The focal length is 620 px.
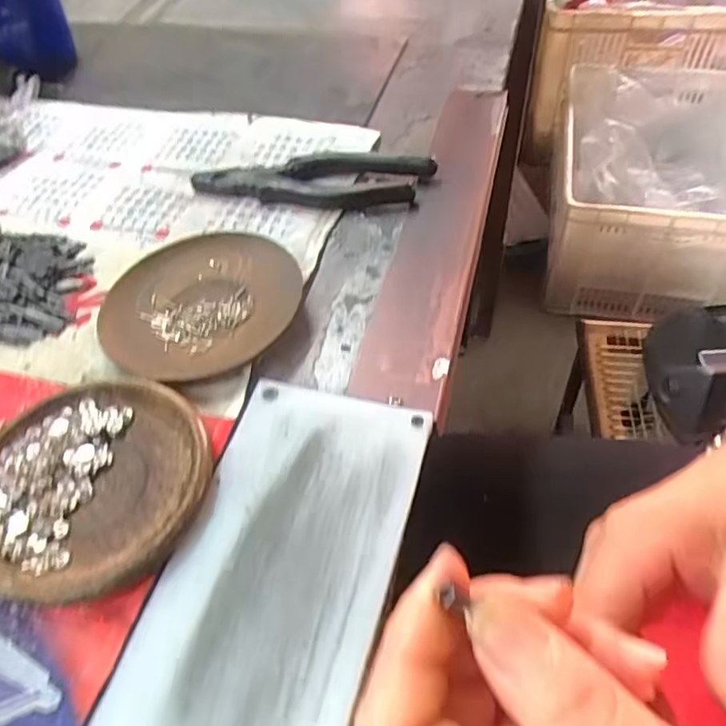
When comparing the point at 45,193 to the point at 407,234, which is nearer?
the point at 407,234

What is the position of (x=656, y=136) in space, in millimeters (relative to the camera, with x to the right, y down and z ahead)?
(581, -449, 1220)

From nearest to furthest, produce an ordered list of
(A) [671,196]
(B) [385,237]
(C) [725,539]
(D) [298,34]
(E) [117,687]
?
(C) [725,539]
(E) [117,687]
(B) [385,237]
(D) [298,34]
(A) [671,196]

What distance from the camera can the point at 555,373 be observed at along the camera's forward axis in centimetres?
126.4

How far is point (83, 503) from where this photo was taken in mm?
290

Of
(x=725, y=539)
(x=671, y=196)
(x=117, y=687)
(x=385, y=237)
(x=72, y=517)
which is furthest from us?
(x=671, y=196)

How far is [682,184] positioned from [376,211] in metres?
0.933

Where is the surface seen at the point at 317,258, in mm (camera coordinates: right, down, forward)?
(-29, -67, 393)

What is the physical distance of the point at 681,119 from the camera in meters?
1.258

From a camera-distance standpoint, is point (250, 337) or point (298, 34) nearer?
point (250, 337)

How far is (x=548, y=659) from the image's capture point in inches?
5.48

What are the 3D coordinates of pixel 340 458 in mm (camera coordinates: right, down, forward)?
(-11, 45, 292)

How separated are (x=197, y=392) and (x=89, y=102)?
0.373m

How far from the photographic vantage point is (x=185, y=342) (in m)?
0.350

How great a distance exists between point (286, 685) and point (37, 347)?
0.249m

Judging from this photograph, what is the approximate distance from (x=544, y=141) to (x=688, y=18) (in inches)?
14.34

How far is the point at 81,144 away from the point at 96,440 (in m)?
0.317

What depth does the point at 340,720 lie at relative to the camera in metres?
0.226

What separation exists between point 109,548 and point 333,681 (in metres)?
0.115

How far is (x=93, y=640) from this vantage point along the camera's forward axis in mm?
253

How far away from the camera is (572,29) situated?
4.253 ft

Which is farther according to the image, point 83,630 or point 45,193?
point 45,193

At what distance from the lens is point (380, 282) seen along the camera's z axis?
14.79 inches
